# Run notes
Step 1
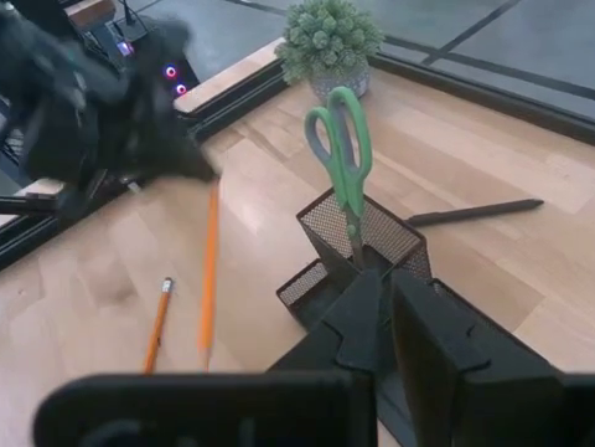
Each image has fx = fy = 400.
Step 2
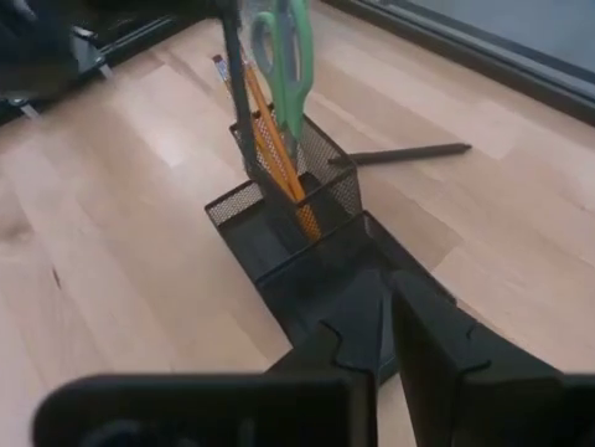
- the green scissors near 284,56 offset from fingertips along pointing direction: 236 millimetres.
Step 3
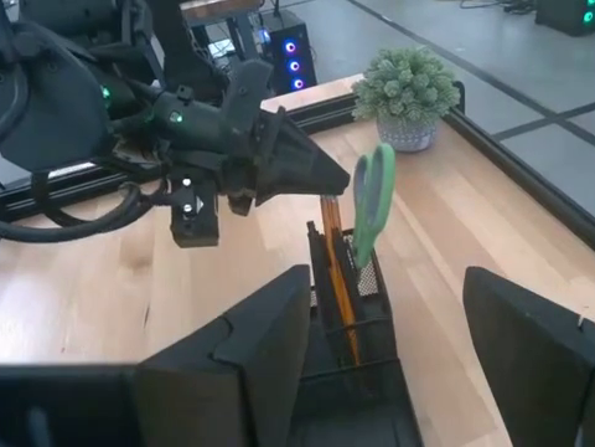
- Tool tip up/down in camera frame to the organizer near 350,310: Down.
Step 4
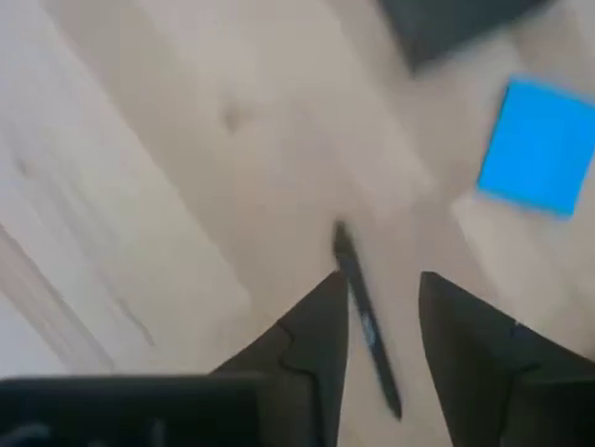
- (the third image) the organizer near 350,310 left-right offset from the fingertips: Left by 15 millimetres.
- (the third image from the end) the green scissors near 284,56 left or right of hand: Left.
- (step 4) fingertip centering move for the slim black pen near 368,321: Left by 1 millimetre; down by 99 millimetres.
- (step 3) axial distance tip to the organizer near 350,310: 201 millimetres.
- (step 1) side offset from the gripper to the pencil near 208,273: Left by 179 millimetres.
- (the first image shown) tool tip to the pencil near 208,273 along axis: 313 millimetres.
